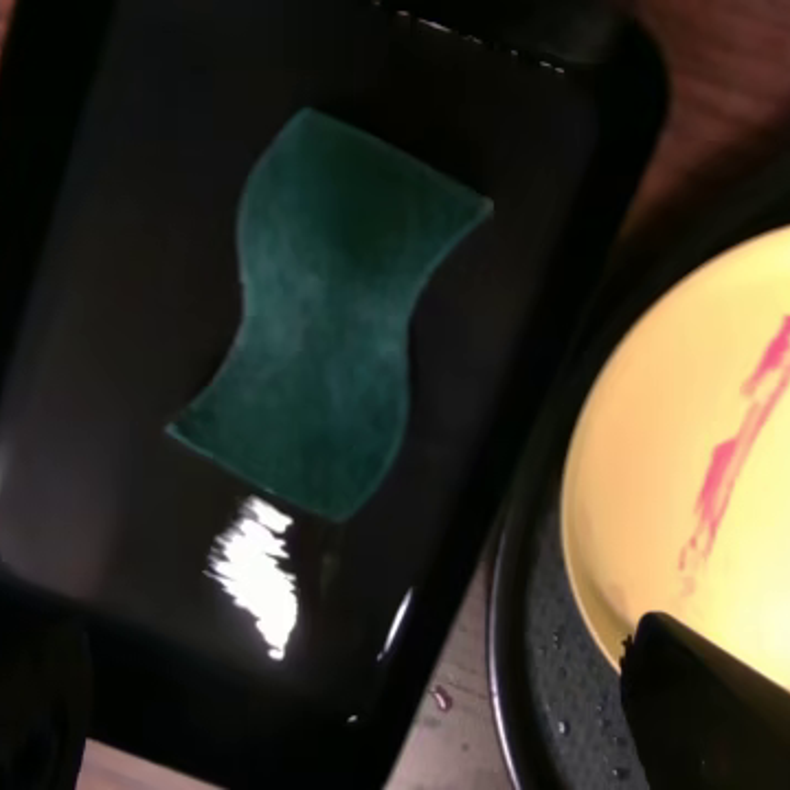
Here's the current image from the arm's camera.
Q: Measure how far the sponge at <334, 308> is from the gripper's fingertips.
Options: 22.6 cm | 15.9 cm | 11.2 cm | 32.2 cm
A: 15.9 cm
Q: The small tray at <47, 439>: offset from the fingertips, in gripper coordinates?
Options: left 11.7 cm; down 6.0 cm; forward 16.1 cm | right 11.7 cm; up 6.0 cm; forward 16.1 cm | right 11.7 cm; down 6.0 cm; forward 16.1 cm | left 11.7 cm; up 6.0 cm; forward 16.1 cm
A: left 11.7 cm; down 6.0 cm; forward 16.1 cm
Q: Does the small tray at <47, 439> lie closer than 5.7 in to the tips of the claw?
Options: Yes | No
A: No
